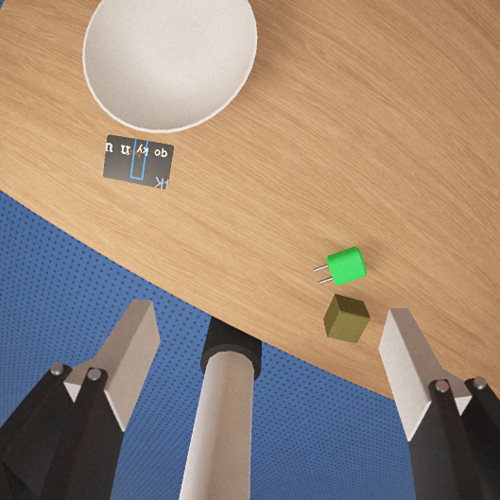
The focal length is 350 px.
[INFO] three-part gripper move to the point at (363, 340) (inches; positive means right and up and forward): +5.2, -9.5, +10.4
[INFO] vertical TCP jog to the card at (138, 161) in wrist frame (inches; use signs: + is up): +0.8
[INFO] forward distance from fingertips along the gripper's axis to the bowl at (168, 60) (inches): 10.7
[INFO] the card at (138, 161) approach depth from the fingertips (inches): 10.6
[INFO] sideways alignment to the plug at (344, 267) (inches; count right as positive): +3.3
